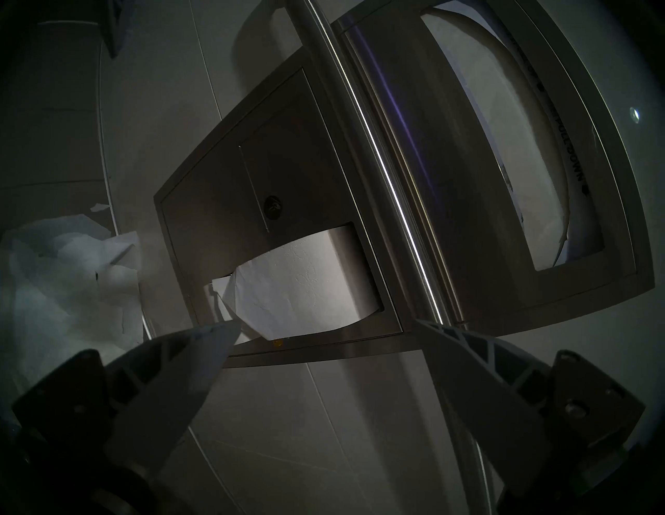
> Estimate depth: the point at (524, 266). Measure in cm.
24.2 centimeters.
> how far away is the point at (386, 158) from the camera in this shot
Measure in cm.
24.5 centimeters.
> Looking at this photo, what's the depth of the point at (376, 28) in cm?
26.7 centimeters.
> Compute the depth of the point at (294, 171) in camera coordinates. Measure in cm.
36.2 centimeters.
